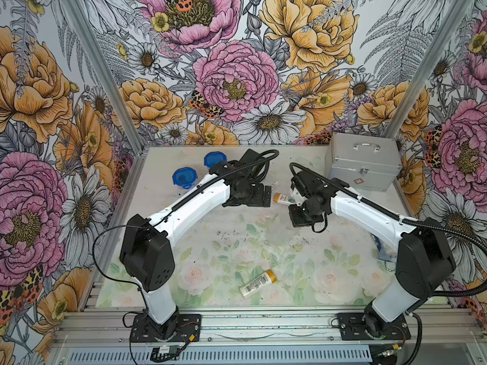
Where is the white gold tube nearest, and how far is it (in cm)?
(268, 277), 82.6 cm
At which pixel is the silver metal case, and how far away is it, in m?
(373, 163), 0.984 m
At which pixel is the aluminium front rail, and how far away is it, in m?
(304, 336), 0.745 m
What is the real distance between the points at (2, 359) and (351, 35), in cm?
131.7
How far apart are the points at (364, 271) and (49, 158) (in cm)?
102.8
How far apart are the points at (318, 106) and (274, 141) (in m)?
0.27
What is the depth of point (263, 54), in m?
0.94
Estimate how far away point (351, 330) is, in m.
0.75
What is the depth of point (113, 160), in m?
1.05
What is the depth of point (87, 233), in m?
0.88
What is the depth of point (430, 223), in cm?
47.8
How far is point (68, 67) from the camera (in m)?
0.80
